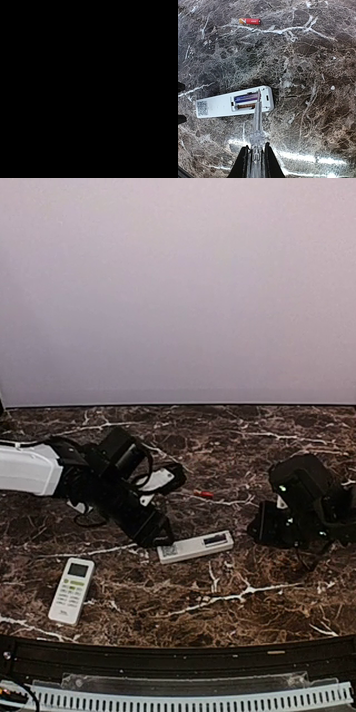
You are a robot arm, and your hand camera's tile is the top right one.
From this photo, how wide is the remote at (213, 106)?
approx. 35 millimetres

